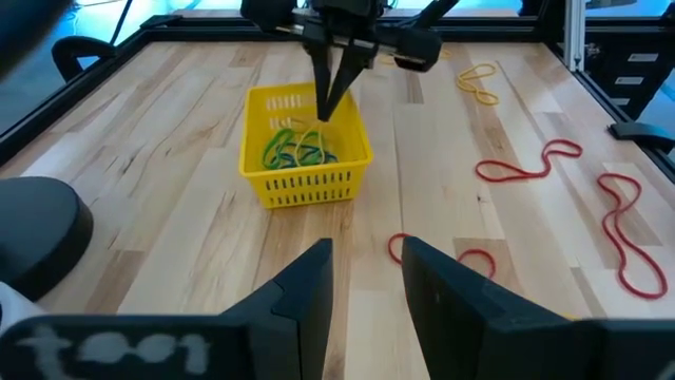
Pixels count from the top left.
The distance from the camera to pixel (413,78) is 51.7 cm.
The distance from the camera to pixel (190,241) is 30.4 cm.
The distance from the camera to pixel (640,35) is 58.3 cm.
